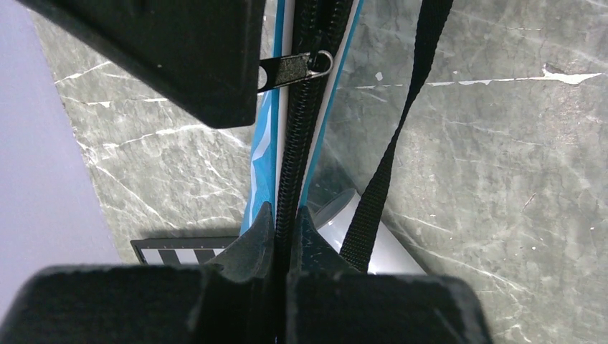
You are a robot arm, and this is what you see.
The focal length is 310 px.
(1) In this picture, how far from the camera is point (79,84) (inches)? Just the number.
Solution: 16.3
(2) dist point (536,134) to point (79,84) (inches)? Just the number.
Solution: 20.7
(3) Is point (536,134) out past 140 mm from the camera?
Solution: Yes.
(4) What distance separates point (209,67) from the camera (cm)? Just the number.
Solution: 6.8
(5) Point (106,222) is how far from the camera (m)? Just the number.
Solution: 0.511
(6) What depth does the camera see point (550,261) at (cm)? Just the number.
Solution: 27.7
